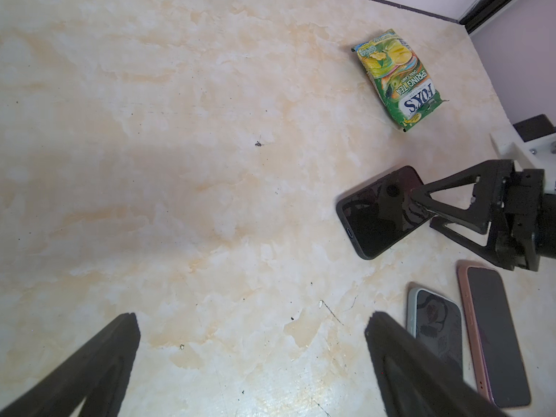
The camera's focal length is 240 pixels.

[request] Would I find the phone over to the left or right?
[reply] right
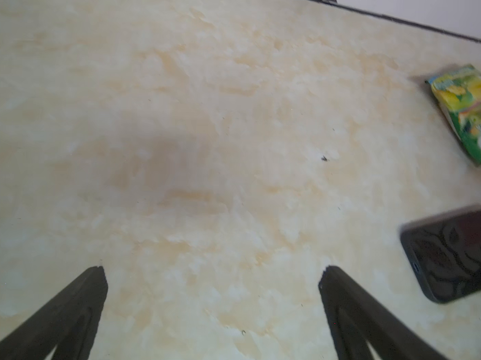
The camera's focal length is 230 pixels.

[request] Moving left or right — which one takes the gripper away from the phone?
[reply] left
